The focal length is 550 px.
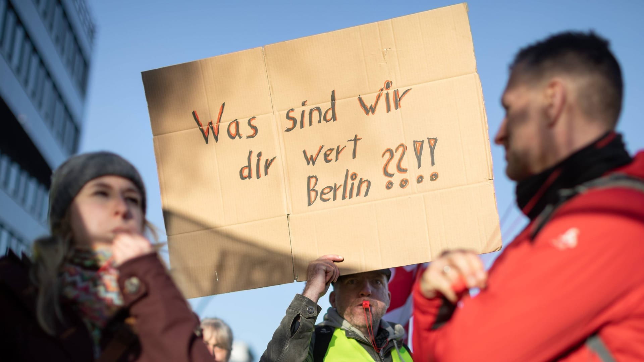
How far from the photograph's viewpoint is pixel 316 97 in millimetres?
2557

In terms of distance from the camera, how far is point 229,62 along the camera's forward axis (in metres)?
2.66

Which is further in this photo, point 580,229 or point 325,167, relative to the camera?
point 325,167

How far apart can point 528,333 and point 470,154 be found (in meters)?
1.43

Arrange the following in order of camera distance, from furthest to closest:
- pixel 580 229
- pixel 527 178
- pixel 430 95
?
pixel 430 95 > pixel 527 178 > pixel 580 229

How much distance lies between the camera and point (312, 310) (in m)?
2.50

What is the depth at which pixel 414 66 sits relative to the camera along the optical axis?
2.50 meters

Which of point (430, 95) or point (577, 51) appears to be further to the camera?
point (430, 95)

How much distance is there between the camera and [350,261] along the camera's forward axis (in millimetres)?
2471

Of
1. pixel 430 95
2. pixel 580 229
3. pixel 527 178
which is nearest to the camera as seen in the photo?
pixel 580 229

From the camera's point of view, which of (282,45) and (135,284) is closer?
(135,284)

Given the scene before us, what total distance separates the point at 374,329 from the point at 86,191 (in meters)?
1.87

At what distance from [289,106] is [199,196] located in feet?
1.94

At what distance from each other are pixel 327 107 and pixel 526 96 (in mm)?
1357

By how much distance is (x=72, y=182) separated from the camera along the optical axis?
1591 millimetres

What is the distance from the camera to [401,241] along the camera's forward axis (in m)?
2.42

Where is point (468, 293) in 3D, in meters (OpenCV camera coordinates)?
(0.32, 0.25, 1.23)

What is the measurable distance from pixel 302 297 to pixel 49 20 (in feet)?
72.0

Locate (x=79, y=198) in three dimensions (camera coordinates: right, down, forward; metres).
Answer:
(-0.69, 0.05, 1.58)

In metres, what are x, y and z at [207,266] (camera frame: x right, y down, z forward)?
(-0.52, 0.39, 2.53)

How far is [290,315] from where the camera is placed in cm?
248

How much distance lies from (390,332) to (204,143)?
1402 millimetres

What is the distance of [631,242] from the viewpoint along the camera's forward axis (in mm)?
1044
